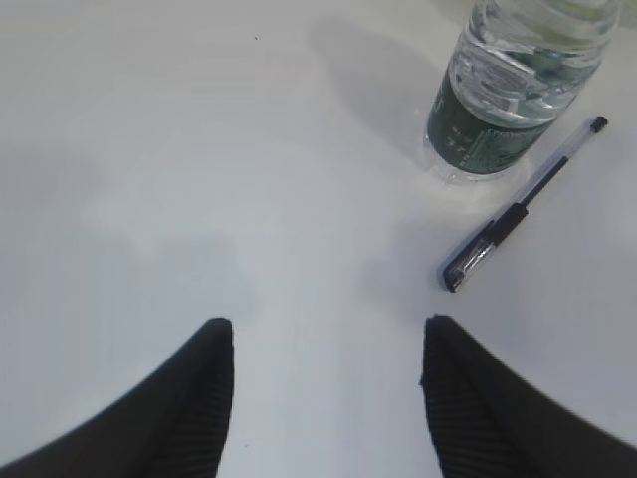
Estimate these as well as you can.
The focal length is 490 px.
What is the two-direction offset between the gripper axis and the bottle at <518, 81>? Go 3.1 in right and 2.1 in up.
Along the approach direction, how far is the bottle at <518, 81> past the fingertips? About 4.3 in.
